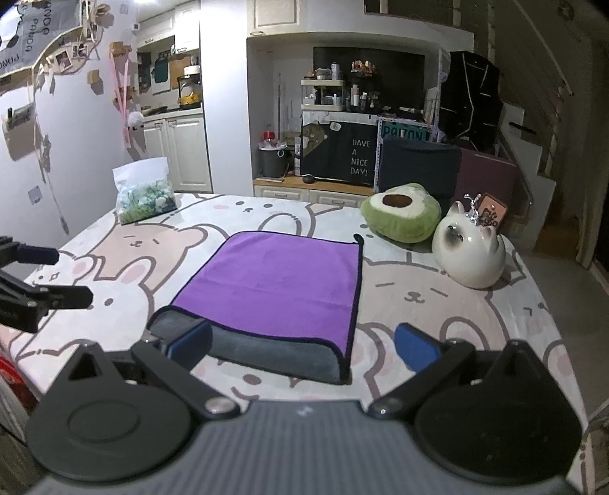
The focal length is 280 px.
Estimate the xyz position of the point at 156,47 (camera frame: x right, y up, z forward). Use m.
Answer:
(-1.565, 2.245, 2.060)

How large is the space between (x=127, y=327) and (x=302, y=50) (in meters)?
2.561

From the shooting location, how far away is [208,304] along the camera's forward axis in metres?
0.439

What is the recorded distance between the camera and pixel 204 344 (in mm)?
118

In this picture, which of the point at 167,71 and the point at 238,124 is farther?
the point at 167,71

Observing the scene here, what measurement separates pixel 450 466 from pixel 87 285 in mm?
656

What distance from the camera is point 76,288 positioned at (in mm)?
168

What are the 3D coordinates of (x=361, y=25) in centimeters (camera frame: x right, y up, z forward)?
(39.8, 162.5, 144.7)

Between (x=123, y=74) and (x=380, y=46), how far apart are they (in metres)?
1.963

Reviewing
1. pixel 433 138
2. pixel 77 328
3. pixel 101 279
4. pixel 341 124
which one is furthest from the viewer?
pixel 341 124

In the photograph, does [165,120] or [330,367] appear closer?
[330,367]

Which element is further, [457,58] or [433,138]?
[433,138]

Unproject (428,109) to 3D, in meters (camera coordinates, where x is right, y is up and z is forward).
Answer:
(0.985, 1.190, 1.876)

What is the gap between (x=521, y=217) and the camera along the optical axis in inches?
73.17

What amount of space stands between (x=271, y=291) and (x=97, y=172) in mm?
1055

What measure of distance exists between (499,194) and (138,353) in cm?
219.0

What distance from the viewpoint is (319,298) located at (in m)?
0.458

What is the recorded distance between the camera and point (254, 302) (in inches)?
17.56

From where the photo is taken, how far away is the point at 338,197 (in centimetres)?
225.2

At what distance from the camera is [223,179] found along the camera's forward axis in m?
2.458

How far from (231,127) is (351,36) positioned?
1.230 metres

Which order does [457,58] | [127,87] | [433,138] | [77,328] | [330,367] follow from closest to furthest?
[330,367] → [77,328] → [127,87] → [457,58] → [433,138]

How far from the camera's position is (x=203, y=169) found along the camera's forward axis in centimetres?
247.4
